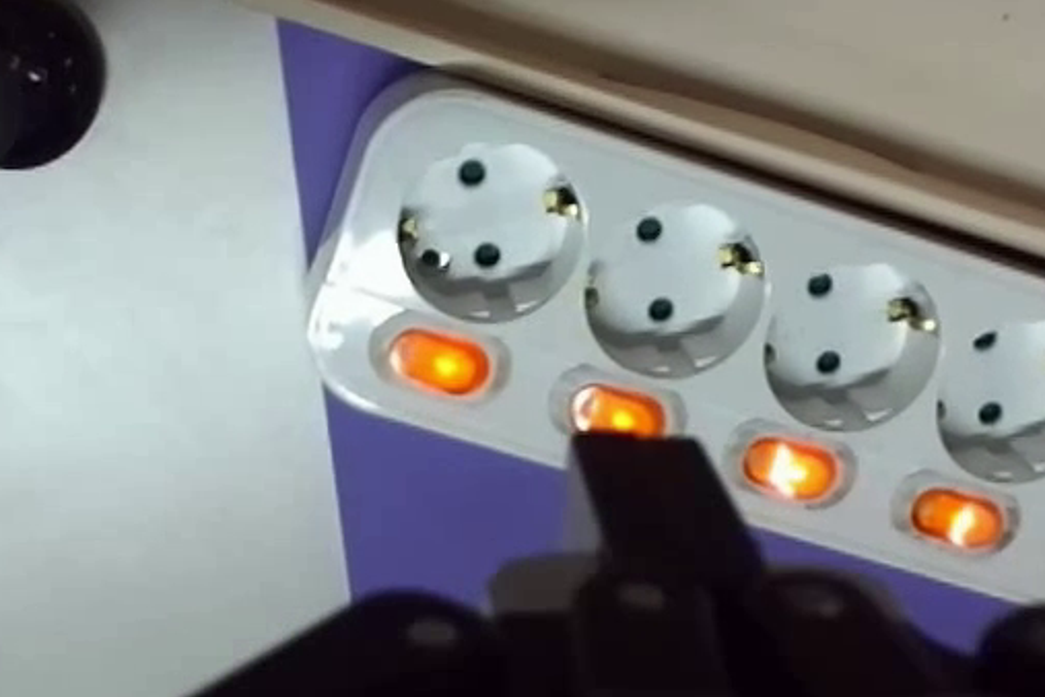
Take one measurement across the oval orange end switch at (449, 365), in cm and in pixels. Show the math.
Actual span ≈ 2.3 cm
Opposite edges: (386, 353), (491, 373)
Apparent span = √((491 - 386)² + (373 - 353)²) = 107 px
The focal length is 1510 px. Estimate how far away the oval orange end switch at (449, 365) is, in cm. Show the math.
Depth = focal length × actual span / apparent span = 1510 × 2.3 / 107 = 32.5 cm
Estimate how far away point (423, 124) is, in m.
0.31
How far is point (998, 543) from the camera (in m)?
0.35
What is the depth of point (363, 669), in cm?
11.4
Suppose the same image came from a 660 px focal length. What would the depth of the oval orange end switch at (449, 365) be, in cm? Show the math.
Depth = focal length × actual span / apparent span = 660 × 2.3 / 107 = 14.2 cm
